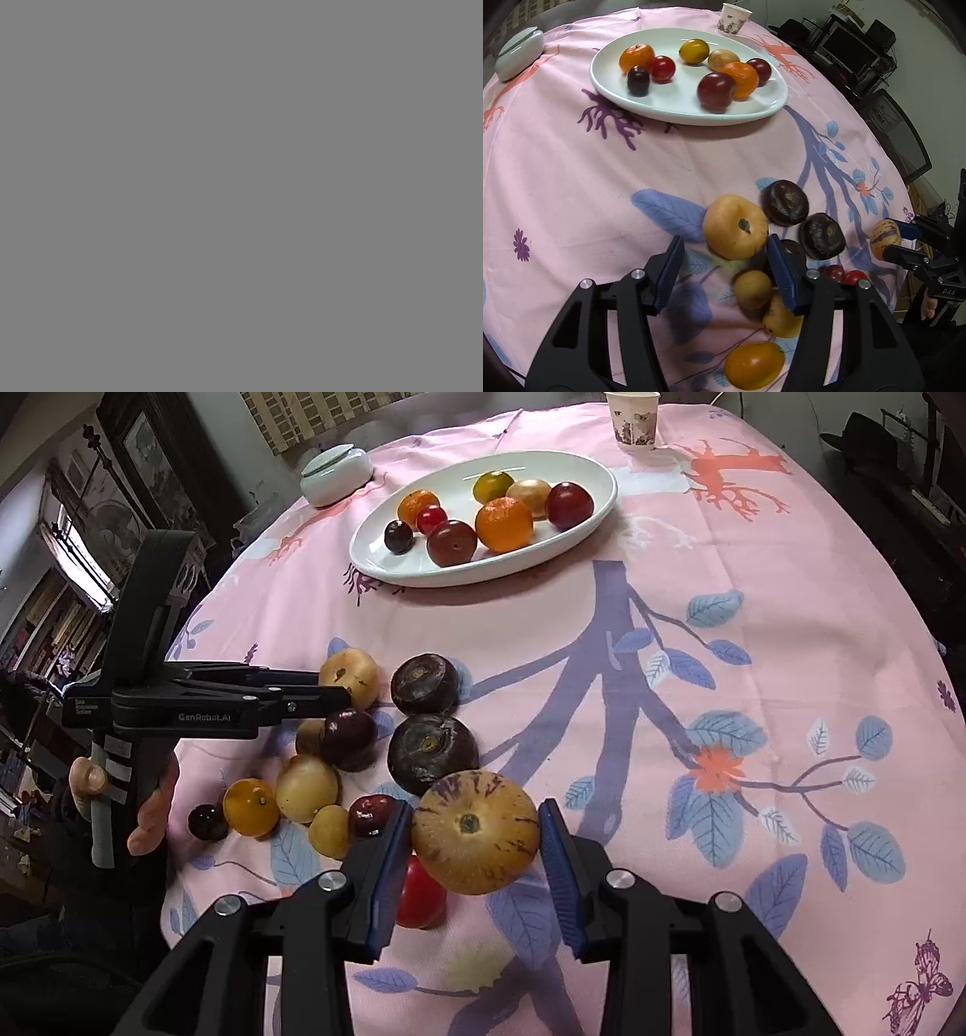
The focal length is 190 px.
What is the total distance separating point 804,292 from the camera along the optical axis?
6.6 cm

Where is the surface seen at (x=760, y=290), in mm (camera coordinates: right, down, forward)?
(23, 63, 104)

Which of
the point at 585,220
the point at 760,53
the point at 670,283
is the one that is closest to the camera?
the point at 670,283

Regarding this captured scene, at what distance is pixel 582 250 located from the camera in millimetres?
97

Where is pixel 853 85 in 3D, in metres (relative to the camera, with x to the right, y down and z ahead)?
(0.739, -0.612, 0.744)

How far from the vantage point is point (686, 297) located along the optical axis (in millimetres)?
108

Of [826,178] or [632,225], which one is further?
[826,178]

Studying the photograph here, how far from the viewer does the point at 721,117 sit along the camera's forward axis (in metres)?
0.139

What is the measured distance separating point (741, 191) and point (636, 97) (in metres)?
0.141

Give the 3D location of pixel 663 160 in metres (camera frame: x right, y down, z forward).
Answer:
(-0.050, -0.025, 0.145)

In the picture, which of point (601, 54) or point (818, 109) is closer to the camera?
point (601, 54)

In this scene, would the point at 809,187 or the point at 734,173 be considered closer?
the point at 734,173

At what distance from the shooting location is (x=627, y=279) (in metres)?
0.071

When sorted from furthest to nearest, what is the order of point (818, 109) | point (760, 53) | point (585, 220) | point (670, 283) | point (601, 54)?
point (760, 53) → point (818, 109) → point (601, 54) → point (585, 220) → point (670, 283)

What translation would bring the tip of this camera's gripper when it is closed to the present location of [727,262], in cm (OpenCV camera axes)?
(0.2, 1.7, -0.3)

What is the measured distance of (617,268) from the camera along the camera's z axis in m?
0.102

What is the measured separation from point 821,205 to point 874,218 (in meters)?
0.115

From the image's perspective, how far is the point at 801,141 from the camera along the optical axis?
0.707ft

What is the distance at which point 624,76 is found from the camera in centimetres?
16.6

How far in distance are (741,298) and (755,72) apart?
225 millimetres

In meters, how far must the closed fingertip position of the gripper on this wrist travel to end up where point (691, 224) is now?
0.026

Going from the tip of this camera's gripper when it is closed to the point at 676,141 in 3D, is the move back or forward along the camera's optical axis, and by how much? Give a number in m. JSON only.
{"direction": "forward", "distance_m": 0.025}

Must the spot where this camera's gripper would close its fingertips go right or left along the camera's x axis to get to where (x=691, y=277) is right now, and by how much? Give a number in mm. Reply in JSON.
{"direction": "left", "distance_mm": 22}

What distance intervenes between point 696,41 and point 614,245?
25.6 cm

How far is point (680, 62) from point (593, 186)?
0.203 m

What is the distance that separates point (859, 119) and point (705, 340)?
0.493m

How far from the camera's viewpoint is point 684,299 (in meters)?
0.107
